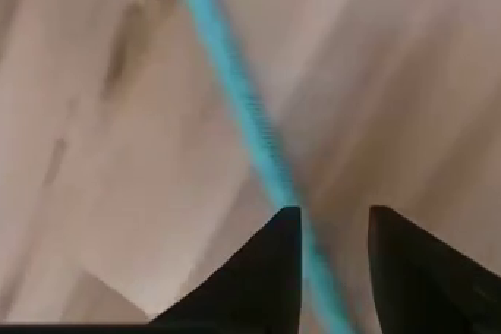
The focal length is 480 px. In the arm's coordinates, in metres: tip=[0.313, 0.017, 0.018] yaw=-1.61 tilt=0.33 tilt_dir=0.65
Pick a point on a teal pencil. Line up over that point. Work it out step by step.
Teal pencil: at (213, 25)
Going straight down, the gripper lands at: (352, 200)
Error right in the picture ≈ -0.039 m
Error up in the picture ≈ 0.050 m
Picture right, in the arm's axes = (cos(yaw), sin(yaw)) = (cos(-1.61), sin(-1.61)) = (-0.039, -0.999)
Picture up, in the arm's axes = (-sin(yaw), cos(yaw)) = (0.999, -0.039)
Move = error right × picture right + error up × picture up = -0.039 × (-0.039, -0.999) + 0.050 × (0.999, -0.039) = (0.051, 0.037) m
Target = tip + move = (0.313, 0.017) + (0.051, 0.037) = (0.364, 0.054) m
Length of the move = √(0.051² + 0.037²) = 0.063 m
Lined up before the move (within 0.02 m)? 0.063 ≥ 0.02, so no
